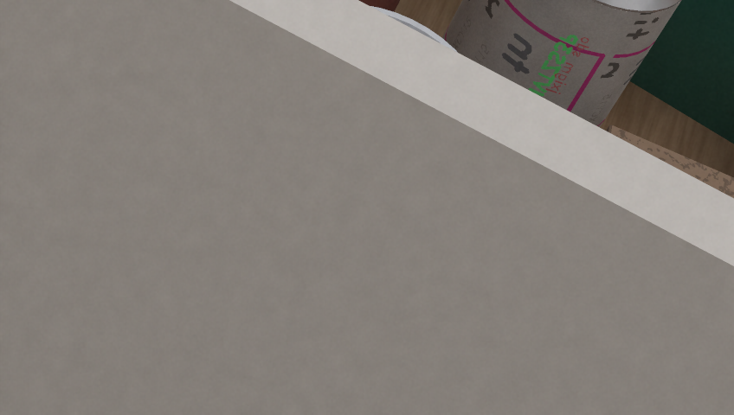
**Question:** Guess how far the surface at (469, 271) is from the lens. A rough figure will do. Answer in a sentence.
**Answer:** The surface at (469, 271) appears at a camera distance of 425 millimetres.

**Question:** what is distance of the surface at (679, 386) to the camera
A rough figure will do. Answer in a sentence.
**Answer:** Looking through the camera, the surface at (679, 386) is about 427 millimetres away.

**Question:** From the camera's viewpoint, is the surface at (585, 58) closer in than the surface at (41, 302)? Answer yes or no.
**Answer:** No.

